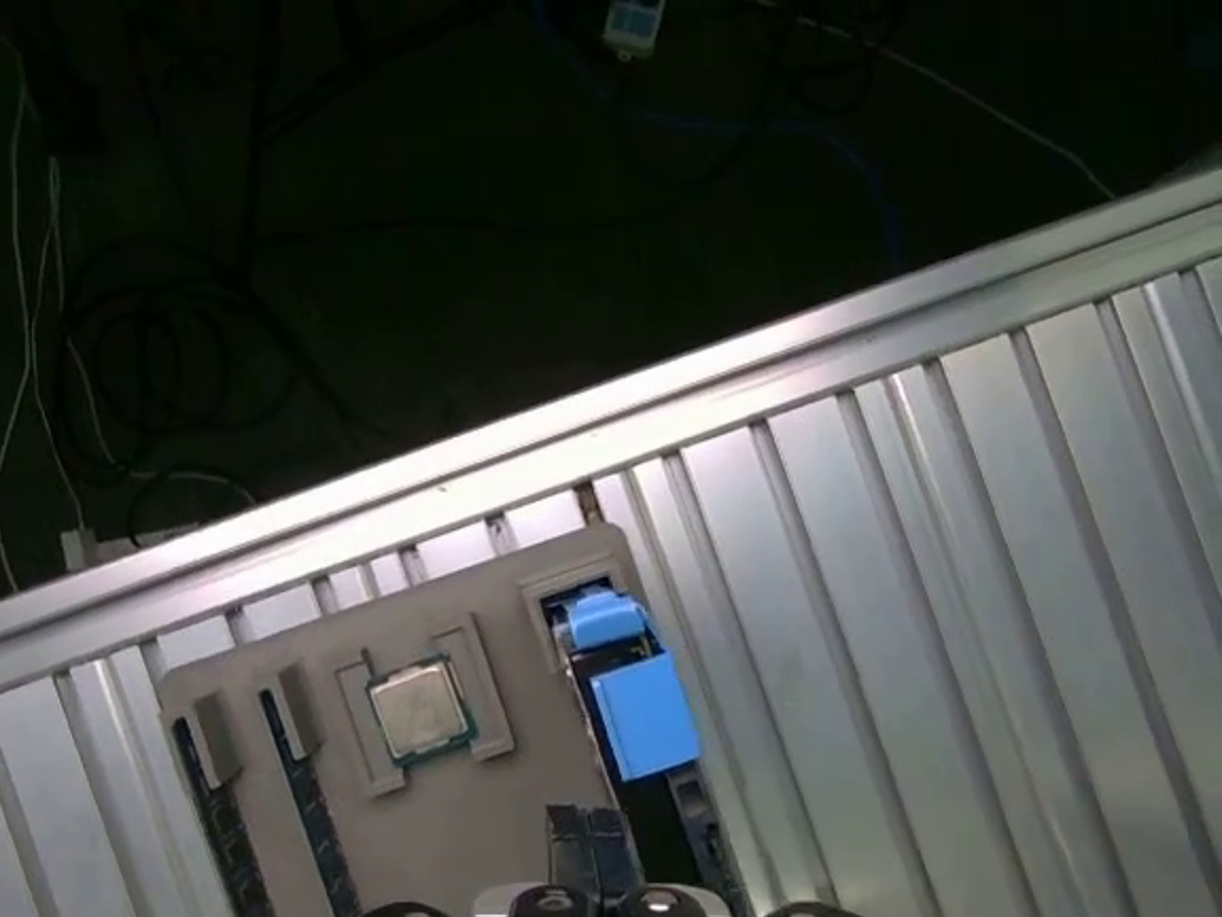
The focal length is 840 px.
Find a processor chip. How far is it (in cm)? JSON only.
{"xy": [419, 705], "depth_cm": 33.9}
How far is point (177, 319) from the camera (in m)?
1.20
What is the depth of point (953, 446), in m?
0.36
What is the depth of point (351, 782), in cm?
35.1
